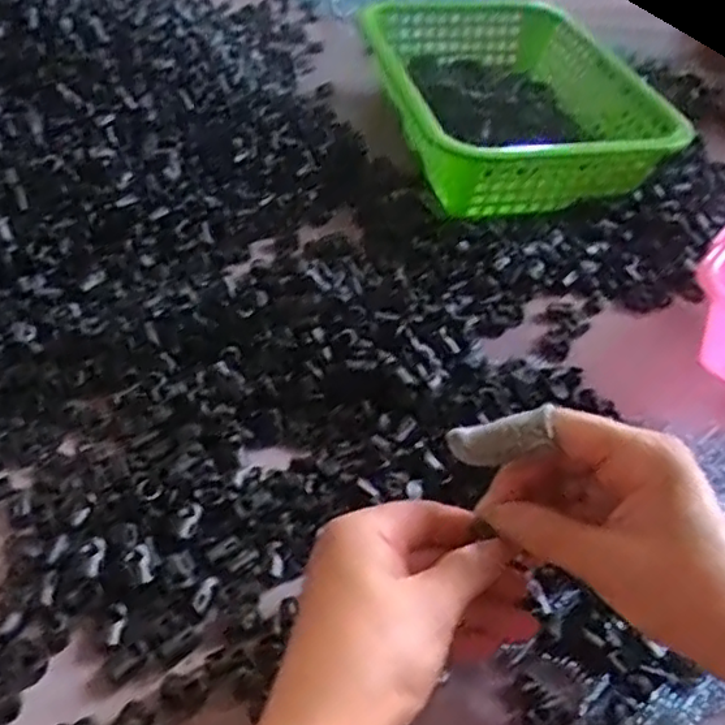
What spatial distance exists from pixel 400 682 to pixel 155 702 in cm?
12.9

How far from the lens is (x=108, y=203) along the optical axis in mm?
573

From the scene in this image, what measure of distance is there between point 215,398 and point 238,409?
0.60 inches

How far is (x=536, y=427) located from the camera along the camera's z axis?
33.6 cm

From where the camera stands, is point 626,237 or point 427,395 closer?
point 427,395

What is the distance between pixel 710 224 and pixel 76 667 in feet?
1.80

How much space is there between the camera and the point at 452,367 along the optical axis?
510mm

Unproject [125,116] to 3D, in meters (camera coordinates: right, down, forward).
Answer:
(-0.183, -0.190, 0.616)

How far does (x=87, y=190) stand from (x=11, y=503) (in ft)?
0.82

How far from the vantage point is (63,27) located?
619 mm

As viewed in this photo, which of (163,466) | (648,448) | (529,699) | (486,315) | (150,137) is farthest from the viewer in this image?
(150,137)

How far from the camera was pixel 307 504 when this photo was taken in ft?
1.41

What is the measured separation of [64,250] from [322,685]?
0.39 metres

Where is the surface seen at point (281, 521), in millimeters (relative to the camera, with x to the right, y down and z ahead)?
(-42, 83, 418)

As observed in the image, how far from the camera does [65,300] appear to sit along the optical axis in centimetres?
52.3

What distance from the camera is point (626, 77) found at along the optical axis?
2.440 feet

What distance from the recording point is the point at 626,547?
1.016 ft

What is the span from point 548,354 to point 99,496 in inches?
11.94

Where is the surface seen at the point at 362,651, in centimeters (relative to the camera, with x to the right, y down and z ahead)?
(0.0, 10.1, 27.8)

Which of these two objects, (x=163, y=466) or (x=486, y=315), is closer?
(x=163, y=466)

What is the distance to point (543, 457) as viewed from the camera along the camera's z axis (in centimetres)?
33.8

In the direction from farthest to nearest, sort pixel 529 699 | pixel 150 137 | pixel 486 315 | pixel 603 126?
1. pixel 603 126
2. pixel 150 137
3. pixel 486 315
4. pixel 529 699

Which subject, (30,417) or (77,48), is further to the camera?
(77,48)
